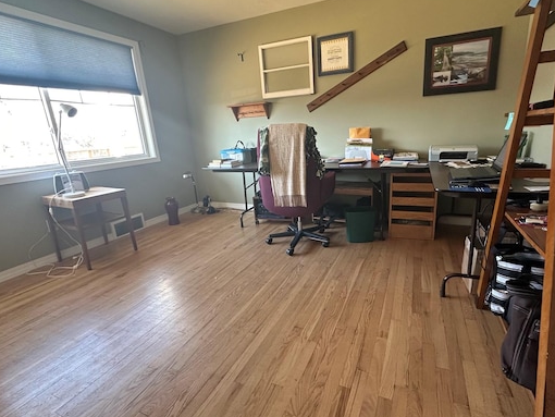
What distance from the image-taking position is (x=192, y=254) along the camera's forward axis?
9.14 feet

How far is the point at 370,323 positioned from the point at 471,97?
8.19ft

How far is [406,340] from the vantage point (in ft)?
4.55

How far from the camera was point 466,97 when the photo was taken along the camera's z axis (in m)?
2.54

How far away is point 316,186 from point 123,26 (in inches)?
121

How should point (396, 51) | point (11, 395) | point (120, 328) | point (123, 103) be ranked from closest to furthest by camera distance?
point (11, 395), point (120, 328), point (396, 51), point (123, 103)

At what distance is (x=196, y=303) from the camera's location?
1.96 meters

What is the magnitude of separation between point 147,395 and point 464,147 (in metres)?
3.06

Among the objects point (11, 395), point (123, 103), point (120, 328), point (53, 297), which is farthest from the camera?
point (123, 103)

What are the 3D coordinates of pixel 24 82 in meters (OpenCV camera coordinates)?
(-2.21, -1.12, 2.61)

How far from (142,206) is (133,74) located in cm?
165

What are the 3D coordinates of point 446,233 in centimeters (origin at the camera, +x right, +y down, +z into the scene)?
(178, 26, 264)

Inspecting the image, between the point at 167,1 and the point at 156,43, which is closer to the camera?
the point at 167,1

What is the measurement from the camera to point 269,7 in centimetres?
310

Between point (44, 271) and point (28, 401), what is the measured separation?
171cm

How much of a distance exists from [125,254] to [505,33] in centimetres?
429

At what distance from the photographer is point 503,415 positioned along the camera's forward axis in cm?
97

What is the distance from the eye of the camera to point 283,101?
3473 millimetres

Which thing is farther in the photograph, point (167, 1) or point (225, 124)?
point (225, 124)

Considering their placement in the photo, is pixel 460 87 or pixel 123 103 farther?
pixel 123 103

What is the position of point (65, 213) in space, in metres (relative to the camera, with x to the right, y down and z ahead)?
(-2.11, 0.05, 2.96)

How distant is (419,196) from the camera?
2508 mm

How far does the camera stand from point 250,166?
10.4ft
